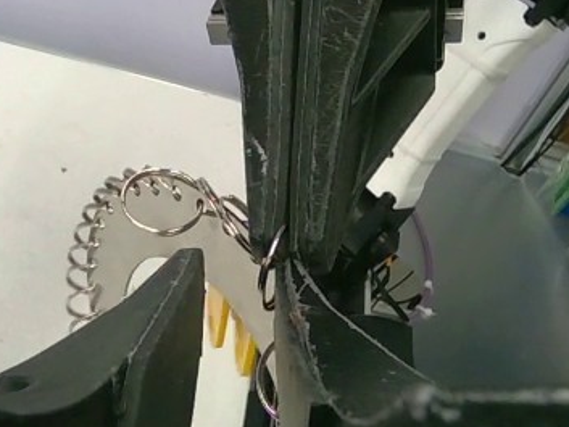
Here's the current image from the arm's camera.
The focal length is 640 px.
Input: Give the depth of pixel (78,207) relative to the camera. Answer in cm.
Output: 66.1 centimetres
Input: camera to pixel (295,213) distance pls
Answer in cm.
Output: 14.4 centimetres
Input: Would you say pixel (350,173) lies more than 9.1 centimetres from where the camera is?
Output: yes
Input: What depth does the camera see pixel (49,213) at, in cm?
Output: 64.5 centimetres
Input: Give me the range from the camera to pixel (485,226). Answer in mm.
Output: 802 millimetres
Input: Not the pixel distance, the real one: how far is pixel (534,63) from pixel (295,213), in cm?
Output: 74.8 centimetres
